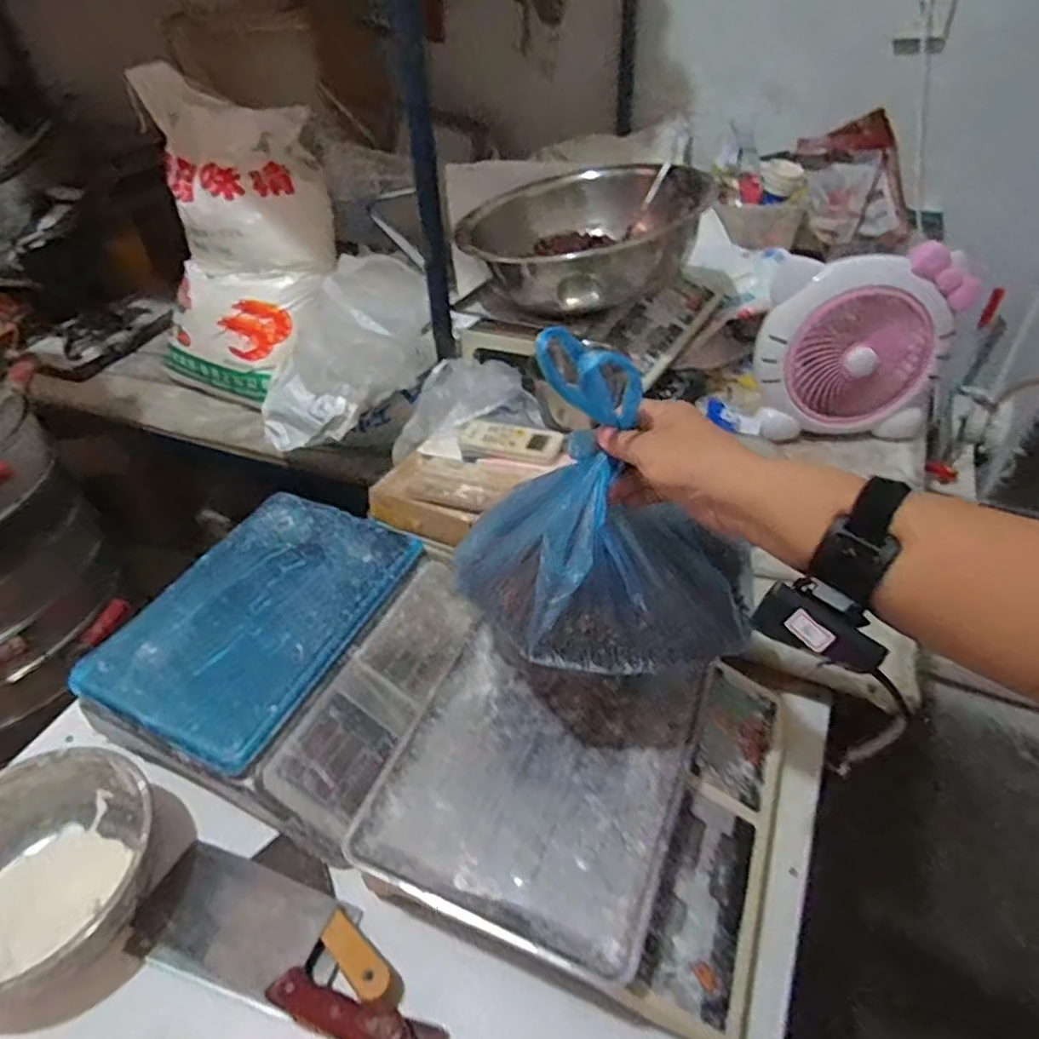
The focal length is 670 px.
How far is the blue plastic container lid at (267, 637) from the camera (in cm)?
73.7
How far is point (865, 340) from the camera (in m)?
0.87
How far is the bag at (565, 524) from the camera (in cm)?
47.4
